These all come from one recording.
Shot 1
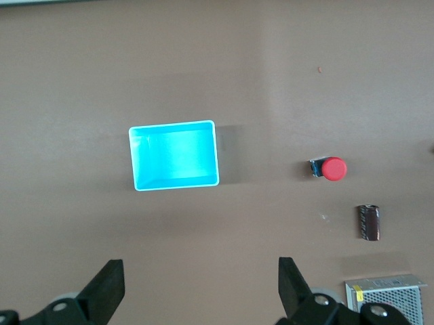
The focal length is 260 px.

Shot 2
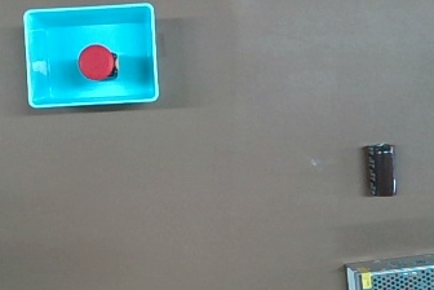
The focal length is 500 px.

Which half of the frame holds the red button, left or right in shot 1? Right.
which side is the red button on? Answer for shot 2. Left.
